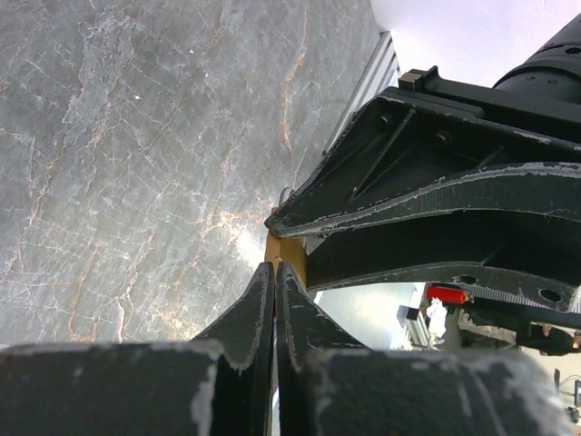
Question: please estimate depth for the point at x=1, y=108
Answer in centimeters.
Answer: About 21.9 cm

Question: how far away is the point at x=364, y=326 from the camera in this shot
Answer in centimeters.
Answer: About 68.7 cm

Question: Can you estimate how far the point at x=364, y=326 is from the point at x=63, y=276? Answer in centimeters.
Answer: About 53.6 cm

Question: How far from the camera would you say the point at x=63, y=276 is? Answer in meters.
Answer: About 0.254 m

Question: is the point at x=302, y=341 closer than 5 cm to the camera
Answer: No

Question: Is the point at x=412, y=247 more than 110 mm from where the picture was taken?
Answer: Yes

